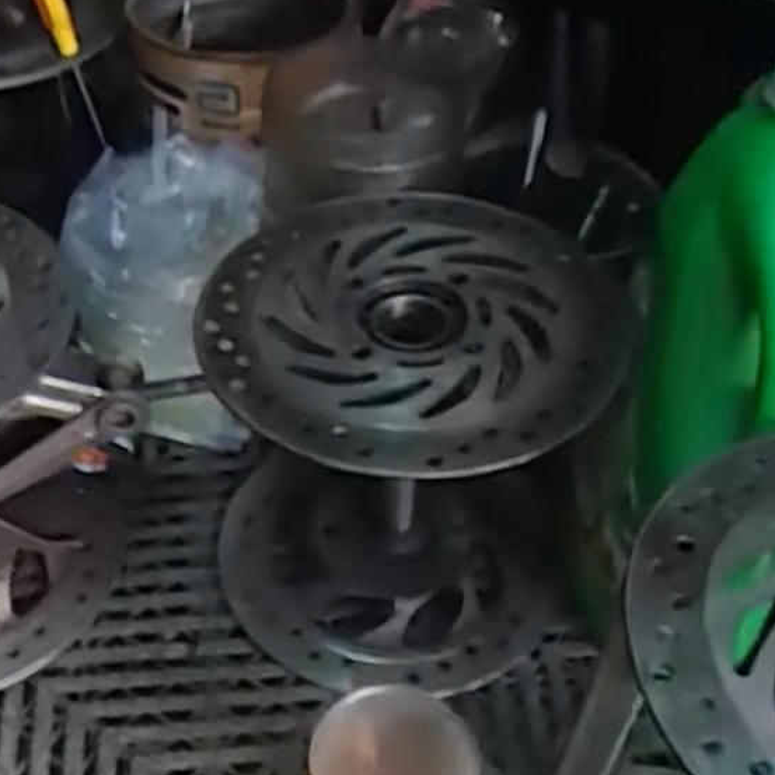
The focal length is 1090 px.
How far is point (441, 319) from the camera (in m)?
0.556
